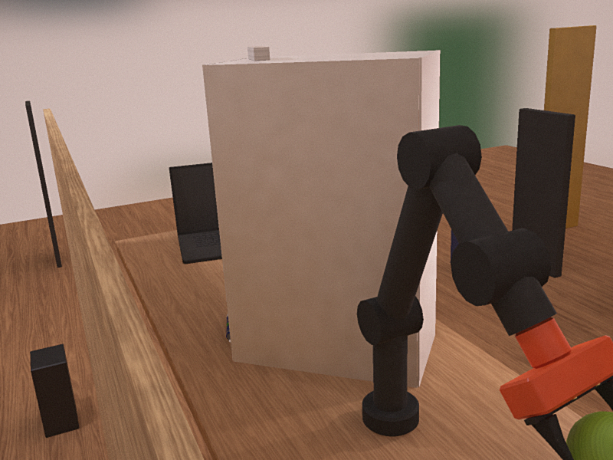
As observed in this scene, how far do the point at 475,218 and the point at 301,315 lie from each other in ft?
1.714

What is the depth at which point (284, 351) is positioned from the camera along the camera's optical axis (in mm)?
1168

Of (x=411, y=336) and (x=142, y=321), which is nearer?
(x=142, y=321)

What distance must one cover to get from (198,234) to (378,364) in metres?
1.107

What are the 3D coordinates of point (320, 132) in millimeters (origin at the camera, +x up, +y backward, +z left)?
(160, -1004, -23)

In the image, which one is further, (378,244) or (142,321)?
(378,244)

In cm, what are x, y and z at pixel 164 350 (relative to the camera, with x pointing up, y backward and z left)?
(-25.8, -130.6, 30.3)

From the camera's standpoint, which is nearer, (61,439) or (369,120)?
(369,120)

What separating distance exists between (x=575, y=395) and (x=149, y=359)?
0.428 m

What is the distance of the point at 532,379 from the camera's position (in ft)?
1.940

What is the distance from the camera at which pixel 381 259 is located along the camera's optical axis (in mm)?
1040

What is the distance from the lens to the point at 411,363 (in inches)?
42.73

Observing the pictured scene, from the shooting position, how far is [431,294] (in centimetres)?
117.6

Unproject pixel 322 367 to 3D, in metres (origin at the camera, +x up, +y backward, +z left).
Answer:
(-0.259, -1.152, -0.030)

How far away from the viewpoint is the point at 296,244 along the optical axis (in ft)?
3.562

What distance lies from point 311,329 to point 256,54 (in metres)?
0.505

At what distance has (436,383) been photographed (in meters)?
1.107

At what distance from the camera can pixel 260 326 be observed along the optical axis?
46.03 inches

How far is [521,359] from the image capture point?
2771 mm

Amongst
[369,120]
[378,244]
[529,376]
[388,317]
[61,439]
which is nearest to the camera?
[529,376]

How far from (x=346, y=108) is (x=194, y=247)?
3.205ft

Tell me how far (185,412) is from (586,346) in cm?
215.1

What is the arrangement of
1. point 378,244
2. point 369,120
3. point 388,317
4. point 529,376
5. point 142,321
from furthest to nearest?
point 378,244, point 369,120, point 388,317, point 529,376, point 142,321
